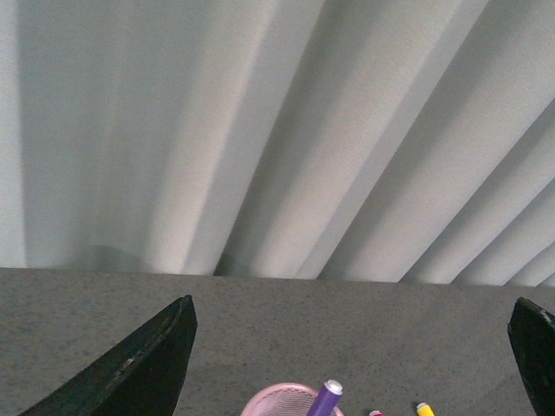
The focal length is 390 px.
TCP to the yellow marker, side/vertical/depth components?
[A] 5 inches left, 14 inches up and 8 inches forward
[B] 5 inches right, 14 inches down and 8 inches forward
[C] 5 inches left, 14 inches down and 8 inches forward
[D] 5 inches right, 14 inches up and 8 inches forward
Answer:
[B]
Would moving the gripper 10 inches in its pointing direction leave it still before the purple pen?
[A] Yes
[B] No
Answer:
[B]
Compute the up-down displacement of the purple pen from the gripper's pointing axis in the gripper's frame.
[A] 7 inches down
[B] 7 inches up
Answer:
[A]
